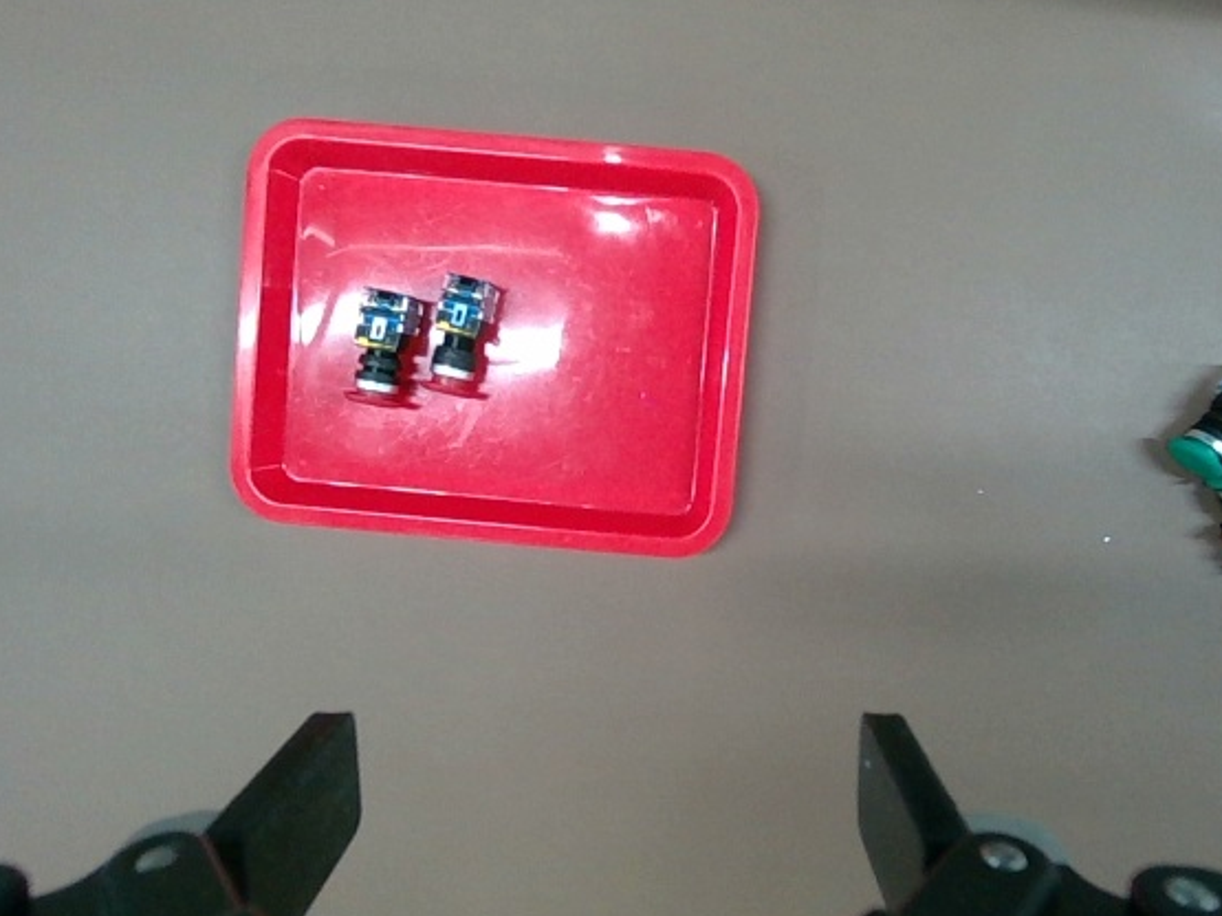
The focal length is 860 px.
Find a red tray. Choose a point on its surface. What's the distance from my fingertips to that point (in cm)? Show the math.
Where the fingertips would meet: pixel (609, 766), depth ≈ 16.4 cm
Red tray: pixel (611, 346), depth ≈ 58.6 cm
Ahead = object depth − fingertip depth = 58.6 − 16.4 = 42.2 cm
Right of the fingertips ≈ -2.5 cm
Down from the fingertips ≈ -12.8 cm
Straight-line distance = √(ahead² + right² + down²) = √(42.2² + (-2.5)² + (-12.8)²) = 44.2 cm
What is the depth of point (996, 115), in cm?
57.8
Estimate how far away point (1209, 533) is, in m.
0.59
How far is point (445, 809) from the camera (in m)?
0.61
